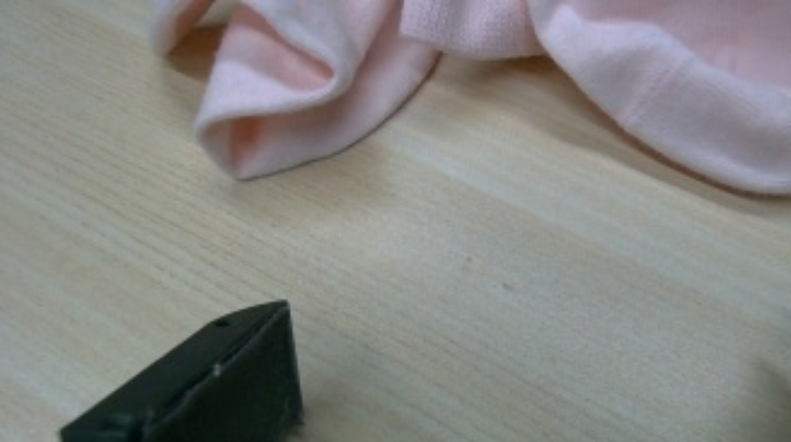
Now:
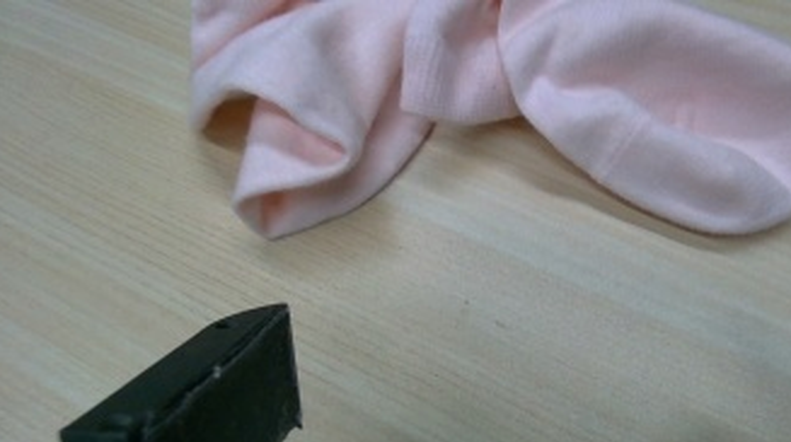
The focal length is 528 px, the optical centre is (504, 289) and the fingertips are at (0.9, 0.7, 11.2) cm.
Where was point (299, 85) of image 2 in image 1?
out of view
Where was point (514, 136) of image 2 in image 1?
[529, 80]
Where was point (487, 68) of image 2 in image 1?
out of view
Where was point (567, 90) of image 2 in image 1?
[594, 22]
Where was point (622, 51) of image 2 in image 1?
out of view
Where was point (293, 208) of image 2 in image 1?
[269, 144]
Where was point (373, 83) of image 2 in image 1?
[369, 5]
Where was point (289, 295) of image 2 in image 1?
[258, 244]
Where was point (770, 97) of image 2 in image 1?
out of view
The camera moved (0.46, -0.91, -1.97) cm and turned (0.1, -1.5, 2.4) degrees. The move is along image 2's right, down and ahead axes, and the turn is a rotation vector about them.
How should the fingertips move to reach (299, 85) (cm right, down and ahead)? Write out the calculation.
In image 1: out of view, so can't triangulate
Depth ≈ 13.2 cm
Right of the camera = (x - centre x) · depth / focal length = (299 - 504) · 13.2 / 528 = -5.1 cm
Down from the camera = (y - centre y) · depth / focal length = (85 - 289) · 13.2 / 528 = -5.1 cm
Offset = (right, down, depth) - fingertips = (-5.1, -5.1, 13.2) - (0.9, 0.7, 11.2) = (-6.0, -5.8, 2.0) cm
Is that point where the fingertips would close? no
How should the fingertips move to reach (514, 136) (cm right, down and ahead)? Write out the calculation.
In image 1: (529, 80)
Lens distortion: small
With the camera's turn undone = (529, 80) rotated by (-0.1, 1.5, -2.4) degrees = (534, 80)
Parallax in y = 80 - 136 = -56 px
Pixels from centre = 80 - 289 = -209 px
Depth = (focal length · move down - pixels from centre · move ahead) / parallax = (528 · (-0.91) - (-209) · (-1.97)) / (-56) = (-480.48 - 411.73) / (-56) = -892.21 / (-56) = 15.9 cm
Right of the camera = (x - centre x) · depth / focal length = (514 - 504) · 15.9 / 528 = 0.3 cm
Down from the camera = (y - centre y) · depth / focal length = (136 - 289) · 15.9 / 528 = -4.6 cm
Offset = (right, down, depth) - fingertips = (0.3, -4.6, 15.9) - (0.9, 0.7, 11.2) = (-0.6, -5.3, 4.7) cm
Is that point where the fingertips would close? no
